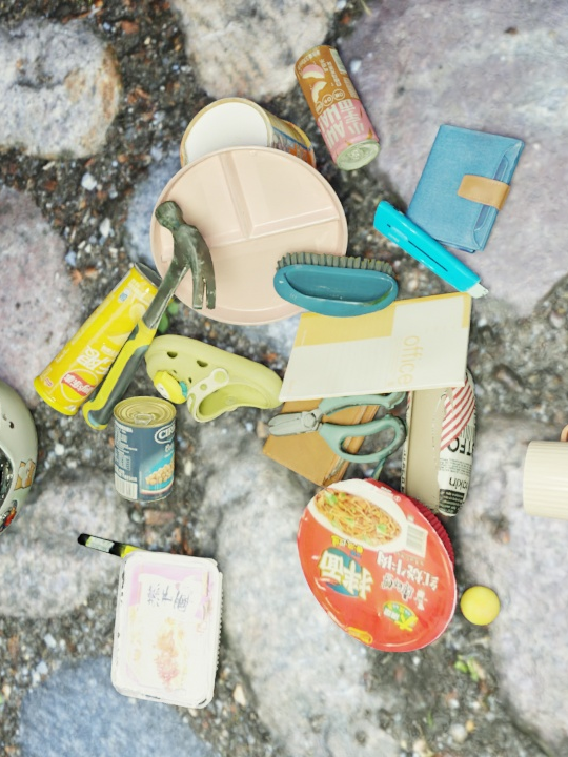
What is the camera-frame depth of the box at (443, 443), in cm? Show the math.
Opposite edges: (467, 370), (454, 515)
Real span across the line of sight ≈ 16.0 cm
Apparent span = √((467 − 454)² + (515 − 370)²) = 146 px
Focal length ≈ 970 px
Depth = focal length × real span / apparent span = 970 × 16.0 / 146 = 106.3 cm
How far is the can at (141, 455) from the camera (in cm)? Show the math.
Opposite edges: (144, 396), (144, 502)
Real span across the line of sight ≈ 13.1 cm
Apparent span = 502 − 396 = 106 px
Depth = focal length × real span / apparent span = 970 × 13.1 / 106 = 119.9 cm
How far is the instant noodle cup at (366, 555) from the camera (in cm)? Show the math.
Opposite edges: (376, 480), (376, 649)
Real span across the line of sight ≈ 18.2 cm
Apparent span = 649 − 480 = 169 px
Depth = focal length × real span / apparent span = 970 × 18.2 / 169 = 104.5 cm
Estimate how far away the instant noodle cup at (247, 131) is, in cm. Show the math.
Opposite edges: (179, 148), (313, 148)
Real span across the line of sight ≈ 16.4 cm
Apparent span = 313 − 179 = 134 px
Depth = focal length × real span / apparent span = 970 × 16.4 / 134 = 118.7 cm
